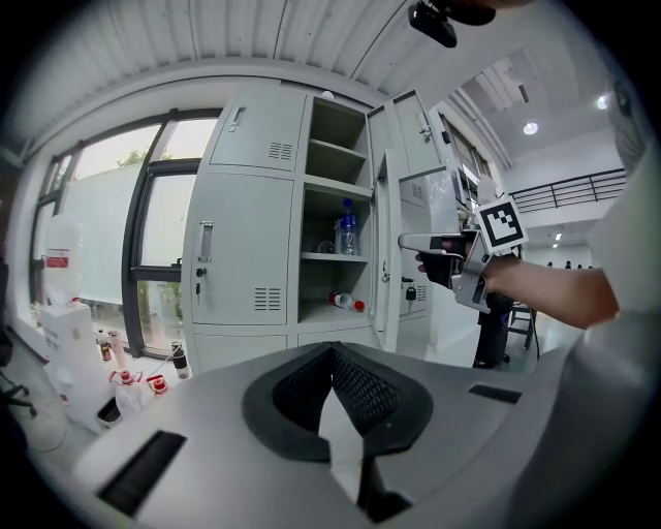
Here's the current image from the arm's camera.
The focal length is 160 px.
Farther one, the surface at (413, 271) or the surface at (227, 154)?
It would be the surface at (413, 271).

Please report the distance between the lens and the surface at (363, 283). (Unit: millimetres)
Looks like 601 millimetres.

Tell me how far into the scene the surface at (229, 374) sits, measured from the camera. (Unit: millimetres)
61 millimetres or so.

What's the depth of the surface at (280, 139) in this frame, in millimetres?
Around 414 millimetres.

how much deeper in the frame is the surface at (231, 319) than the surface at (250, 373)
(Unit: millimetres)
Around 298 millimetres deeper.

